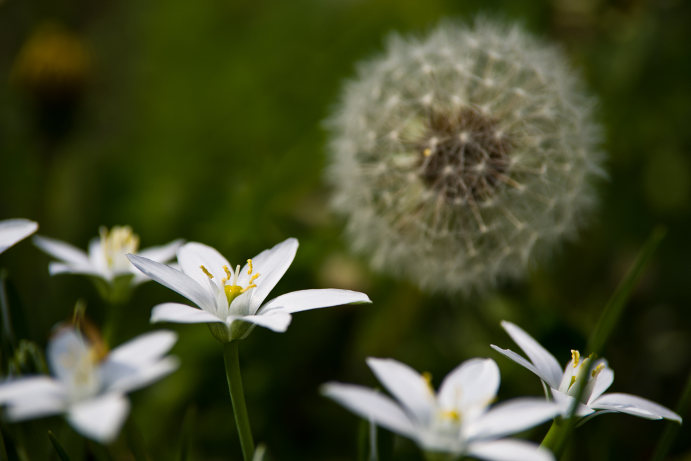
Q: Is the star-shaped white flower at <235, 290> more than 6 centimeters from where the picture was taken? True or false?
A: true
Q: distance from camera to the spot at pixel <476, 370>?
A: 10.0 centimeters
Q: Now determine: the spot at pixel <63, 346> or the spot at pixel <114, 279>, which is farther from the camera?
A: the spot at pixel <114, 279>
Q: Depth to the white petal at <313, 300>, please.
A: 10.3 centimeters
Q: Estimate the distance from the camera to the spot at pixel <598, 389>.
A: 10.5 centimeters
